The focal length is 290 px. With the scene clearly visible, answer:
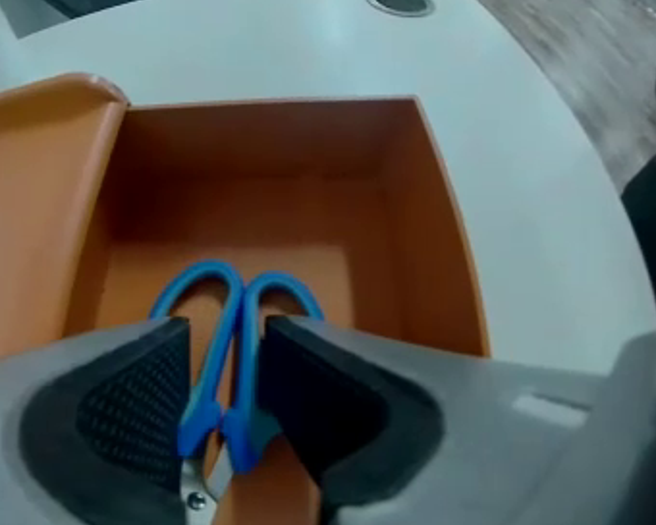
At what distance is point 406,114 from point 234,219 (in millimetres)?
86

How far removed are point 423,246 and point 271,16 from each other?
0.233 meters

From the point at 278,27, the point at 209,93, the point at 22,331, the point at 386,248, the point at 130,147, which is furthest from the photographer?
the point at 278,27

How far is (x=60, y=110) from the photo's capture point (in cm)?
6.6

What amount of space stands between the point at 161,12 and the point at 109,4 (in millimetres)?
472

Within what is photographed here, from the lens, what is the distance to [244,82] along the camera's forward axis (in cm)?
16.6

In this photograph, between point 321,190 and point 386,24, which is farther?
point 386,24

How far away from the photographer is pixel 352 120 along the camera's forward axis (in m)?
0.107

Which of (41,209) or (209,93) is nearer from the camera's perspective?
(41,209)

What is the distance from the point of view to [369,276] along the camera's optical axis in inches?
5.19

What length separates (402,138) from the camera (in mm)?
114

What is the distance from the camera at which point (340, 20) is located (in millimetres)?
196

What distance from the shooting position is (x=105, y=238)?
10.7 cm

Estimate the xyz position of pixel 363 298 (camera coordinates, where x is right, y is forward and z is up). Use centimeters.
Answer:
(1.5, 12.9, -1.5)

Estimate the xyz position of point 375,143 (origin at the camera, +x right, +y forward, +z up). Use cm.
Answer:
(2.2, 12.1, 4.9)

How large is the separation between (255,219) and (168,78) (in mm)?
145

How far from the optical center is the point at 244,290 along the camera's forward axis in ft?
0.432

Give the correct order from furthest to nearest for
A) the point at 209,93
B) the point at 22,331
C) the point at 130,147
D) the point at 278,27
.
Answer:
1. the point at 278,27
2. the point at 209,93
3. the point at 130,147
4. the point at 22,331

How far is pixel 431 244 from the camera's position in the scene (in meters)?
0.104

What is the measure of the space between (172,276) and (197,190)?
0.044m

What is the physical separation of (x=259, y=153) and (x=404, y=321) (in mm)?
93

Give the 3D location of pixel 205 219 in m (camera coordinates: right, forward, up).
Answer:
(-0.056, 0.126, 0.019)

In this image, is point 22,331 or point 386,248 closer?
point 22,331
